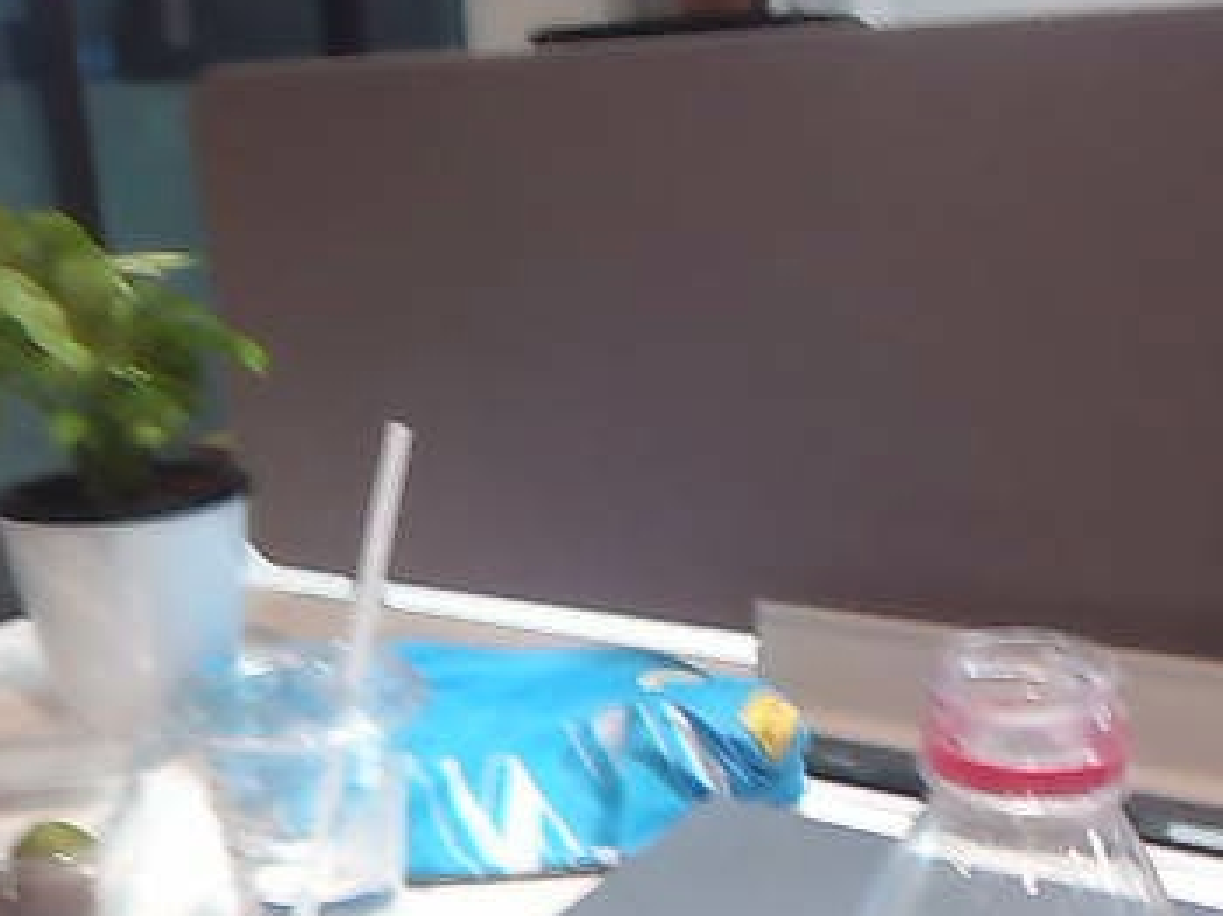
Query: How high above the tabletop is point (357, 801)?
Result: 73 millimetres
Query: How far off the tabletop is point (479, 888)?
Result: 0 millimetres
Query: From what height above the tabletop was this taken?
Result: 317 millimetres
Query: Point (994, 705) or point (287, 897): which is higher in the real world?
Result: point (994, 705)
